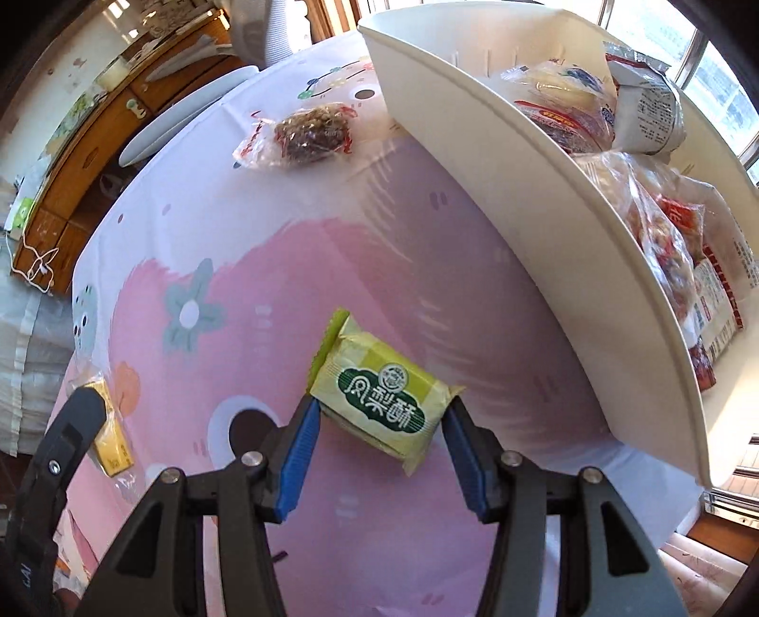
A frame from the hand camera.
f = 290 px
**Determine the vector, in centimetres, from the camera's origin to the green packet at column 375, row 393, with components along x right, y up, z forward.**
(-0.2, -2.6, 11.0)

